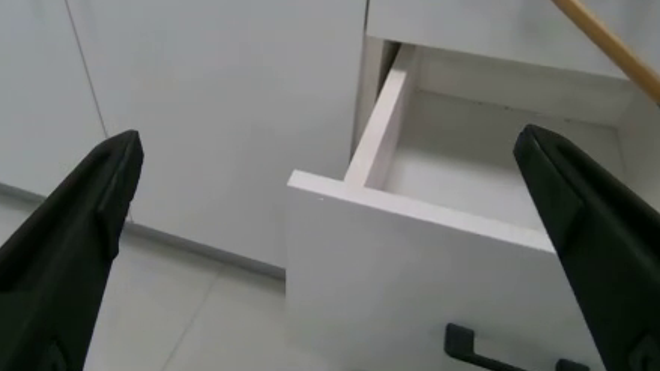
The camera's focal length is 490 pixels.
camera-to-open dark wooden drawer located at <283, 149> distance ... not found
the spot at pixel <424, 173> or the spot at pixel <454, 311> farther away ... the spot at pixel <424, 173>
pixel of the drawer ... <421, 244>
